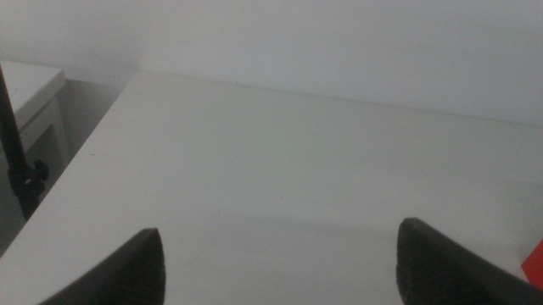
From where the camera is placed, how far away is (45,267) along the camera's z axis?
0.325m

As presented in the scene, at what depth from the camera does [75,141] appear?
2.389 feet

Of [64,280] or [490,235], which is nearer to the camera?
[64,280]

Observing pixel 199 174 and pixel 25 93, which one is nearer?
pixel 199 174

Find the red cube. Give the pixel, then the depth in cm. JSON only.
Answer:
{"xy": [535, 264], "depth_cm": 37.2}

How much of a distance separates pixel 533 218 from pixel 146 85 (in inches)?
22.31

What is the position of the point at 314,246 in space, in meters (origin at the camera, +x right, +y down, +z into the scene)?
(0.042, 0.093, 0.379)

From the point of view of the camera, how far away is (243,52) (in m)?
0.623

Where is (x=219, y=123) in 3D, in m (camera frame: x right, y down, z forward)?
(-0.074, -0.042, 0.549)

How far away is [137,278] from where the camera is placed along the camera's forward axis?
0.097 m

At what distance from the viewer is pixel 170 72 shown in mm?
645

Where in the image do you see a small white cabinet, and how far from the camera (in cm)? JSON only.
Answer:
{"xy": [30, 89], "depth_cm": 54.6}

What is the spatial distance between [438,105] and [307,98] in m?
0.227

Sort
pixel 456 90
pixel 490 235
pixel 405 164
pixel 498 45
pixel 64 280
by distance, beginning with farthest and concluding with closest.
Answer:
pixel 456 90
pixel 498 45
pixel 405 164
pixel 490 235
pixel 64 280

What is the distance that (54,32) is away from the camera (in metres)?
0.613

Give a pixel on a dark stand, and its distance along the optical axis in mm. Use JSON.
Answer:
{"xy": [17, 161], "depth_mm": 459}

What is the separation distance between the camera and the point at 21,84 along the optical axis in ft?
1.825

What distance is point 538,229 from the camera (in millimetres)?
445

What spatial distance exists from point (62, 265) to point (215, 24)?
41.0 centimetres

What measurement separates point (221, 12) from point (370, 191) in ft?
1.149
